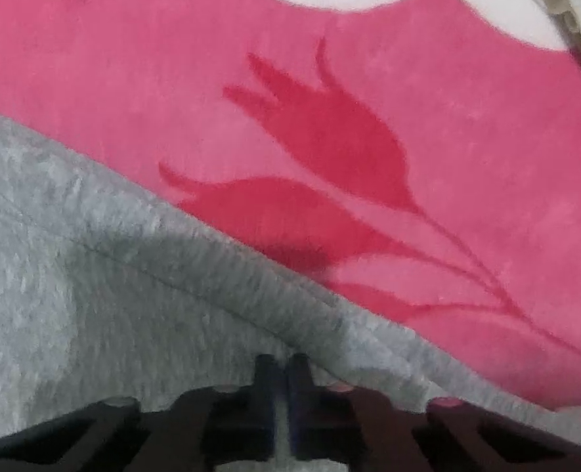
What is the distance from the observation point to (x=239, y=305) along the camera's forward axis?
0.153m

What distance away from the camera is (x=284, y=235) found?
17.4cm

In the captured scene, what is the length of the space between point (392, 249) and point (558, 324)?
3.66 inches

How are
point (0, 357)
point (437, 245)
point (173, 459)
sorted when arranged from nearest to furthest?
point (173, 459)
point (0, 357)
point (437, 245)

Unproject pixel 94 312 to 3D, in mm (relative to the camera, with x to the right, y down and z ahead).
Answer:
(-65, 25, 151)

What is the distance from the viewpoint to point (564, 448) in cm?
6.8

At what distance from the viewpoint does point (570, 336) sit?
7.82 inches

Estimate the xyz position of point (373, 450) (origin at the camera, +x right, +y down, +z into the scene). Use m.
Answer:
(0.014, 0.035, 0.074)

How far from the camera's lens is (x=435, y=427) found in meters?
0.084

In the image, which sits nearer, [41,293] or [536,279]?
[41,293]

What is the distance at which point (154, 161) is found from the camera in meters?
0.166

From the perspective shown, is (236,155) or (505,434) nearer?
(505,434)

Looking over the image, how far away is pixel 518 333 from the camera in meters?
0.193

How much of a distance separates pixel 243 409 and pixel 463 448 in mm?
48

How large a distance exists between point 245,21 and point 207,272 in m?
0.095

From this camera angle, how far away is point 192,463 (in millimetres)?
70

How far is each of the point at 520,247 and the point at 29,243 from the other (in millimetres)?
193
